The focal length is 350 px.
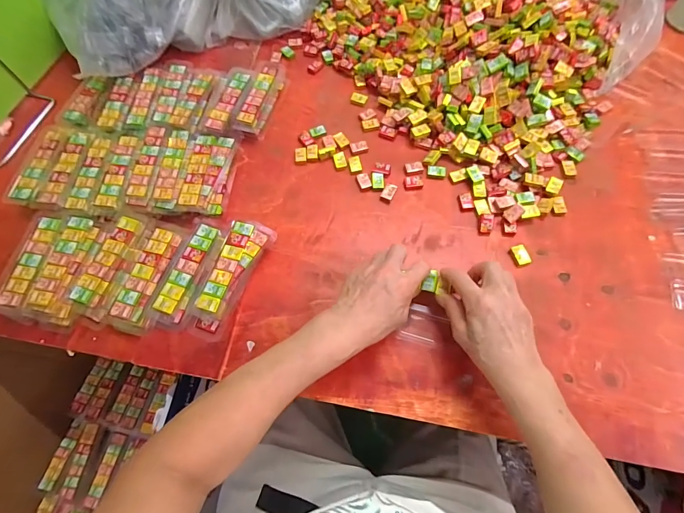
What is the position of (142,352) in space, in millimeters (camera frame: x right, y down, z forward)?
(-244, 118, 434)

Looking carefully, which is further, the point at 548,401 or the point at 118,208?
the point at 118,208

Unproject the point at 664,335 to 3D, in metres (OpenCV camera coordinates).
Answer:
(0.379, 0.093, 0.415)

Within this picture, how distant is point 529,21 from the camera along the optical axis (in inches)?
20.65

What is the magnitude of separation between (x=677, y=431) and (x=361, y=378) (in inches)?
13.47

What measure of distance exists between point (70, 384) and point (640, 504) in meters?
1.05

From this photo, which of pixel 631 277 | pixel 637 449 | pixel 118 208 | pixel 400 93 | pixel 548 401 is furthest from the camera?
pixel 400 93

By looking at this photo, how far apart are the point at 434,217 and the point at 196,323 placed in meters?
0.34

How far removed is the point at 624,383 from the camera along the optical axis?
398mm

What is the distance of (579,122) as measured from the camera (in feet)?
1.75

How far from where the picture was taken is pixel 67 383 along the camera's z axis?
68.1 cm

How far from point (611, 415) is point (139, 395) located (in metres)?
0.75

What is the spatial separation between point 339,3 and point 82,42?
0.42 m

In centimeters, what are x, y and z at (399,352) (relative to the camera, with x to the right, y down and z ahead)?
(6.7, 11.4, 41.9)

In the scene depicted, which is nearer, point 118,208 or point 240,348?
point 240,348

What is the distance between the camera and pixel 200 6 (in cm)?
62.4

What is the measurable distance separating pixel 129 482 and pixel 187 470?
0.04m

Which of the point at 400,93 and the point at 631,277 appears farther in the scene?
the point at 400,93

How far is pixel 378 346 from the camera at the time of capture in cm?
42.3

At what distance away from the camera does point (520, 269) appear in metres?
0.46

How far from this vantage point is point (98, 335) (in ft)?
1.46

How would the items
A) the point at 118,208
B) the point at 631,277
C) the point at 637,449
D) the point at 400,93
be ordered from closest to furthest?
the point at 637,449 < the point at 631,277 < the point at 118,208 < the point at 400,93

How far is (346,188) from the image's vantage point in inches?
20.39
